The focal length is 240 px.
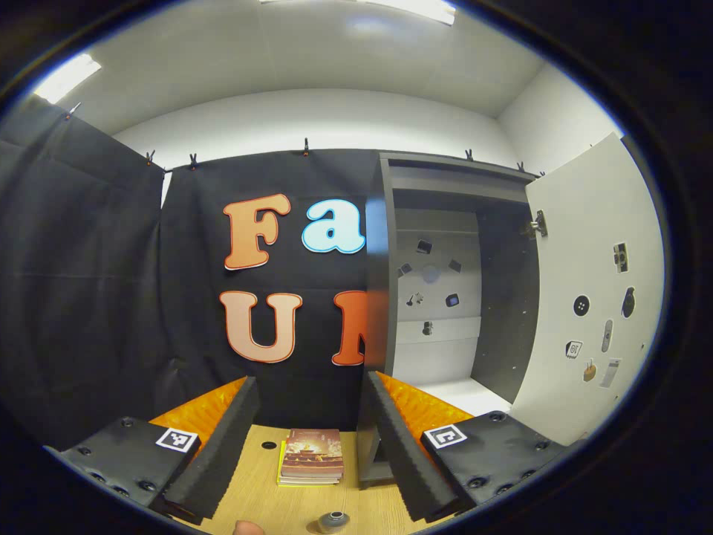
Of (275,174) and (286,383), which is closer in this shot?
(286,383)

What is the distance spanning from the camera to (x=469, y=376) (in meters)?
0.687

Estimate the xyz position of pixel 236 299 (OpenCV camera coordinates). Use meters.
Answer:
(-0.464, 0.142, 0.833)

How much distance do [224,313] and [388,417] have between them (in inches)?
36.65

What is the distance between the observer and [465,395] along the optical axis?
0.563 m

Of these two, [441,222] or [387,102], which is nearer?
[441,222]

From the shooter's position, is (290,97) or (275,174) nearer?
(275,174)

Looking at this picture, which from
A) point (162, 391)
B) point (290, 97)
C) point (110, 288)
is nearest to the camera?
point (110, 288)

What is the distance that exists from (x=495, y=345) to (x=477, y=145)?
166.4 centimetres

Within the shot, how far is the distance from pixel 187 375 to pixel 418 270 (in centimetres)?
105.3

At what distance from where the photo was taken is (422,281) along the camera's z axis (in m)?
0.719

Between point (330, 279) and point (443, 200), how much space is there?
51.2cm

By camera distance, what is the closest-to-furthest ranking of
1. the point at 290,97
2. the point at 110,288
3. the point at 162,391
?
the point at 110,288 < the point at 162,391 < the point at 290,97

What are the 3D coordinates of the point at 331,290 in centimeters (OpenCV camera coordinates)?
(-9.0, 9.8, 86.5)

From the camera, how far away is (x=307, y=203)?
3.001ft

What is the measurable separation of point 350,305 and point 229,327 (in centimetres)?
49.4

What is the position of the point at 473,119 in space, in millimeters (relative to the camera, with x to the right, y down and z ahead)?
(1133, -1453, 1523)

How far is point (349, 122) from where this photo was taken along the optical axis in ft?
4.431

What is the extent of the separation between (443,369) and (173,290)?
3.646 ft

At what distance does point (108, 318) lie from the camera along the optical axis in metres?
0.432

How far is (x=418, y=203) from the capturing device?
0.642 m

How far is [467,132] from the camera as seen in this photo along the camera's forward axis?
146.8 cm

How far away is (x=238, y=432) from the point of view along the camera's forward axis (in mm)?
80
